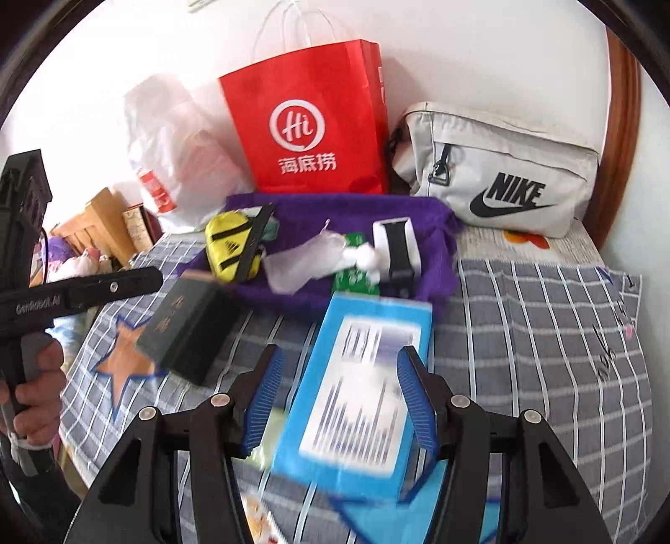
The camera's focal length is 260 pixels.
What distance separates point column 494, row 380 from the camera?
Approximately 20.2 centimetres.
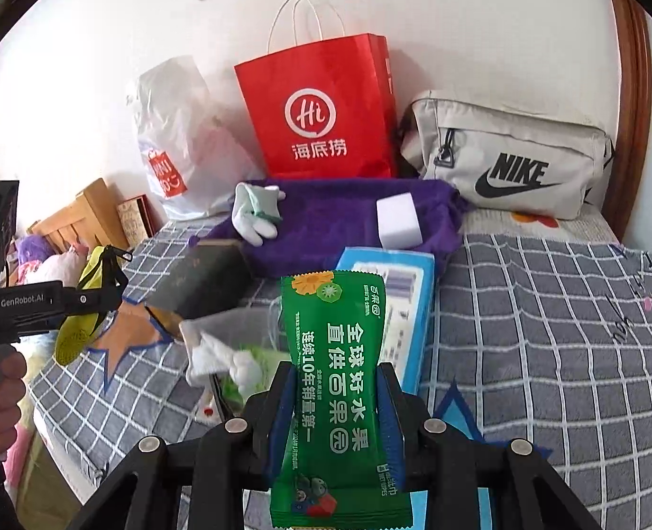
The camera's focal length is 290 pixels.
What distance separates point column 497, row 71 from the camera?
Approximately 37.3 centimetres.
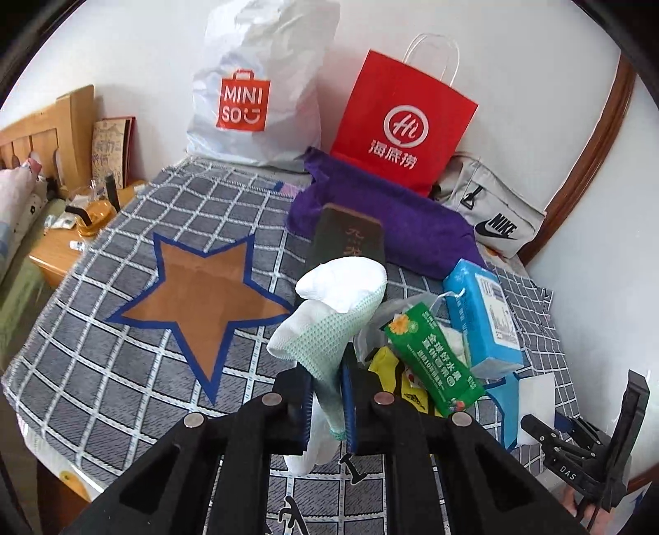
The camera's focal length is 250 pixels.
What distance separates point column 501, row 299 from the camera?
Approximately 30.6 centimetres.
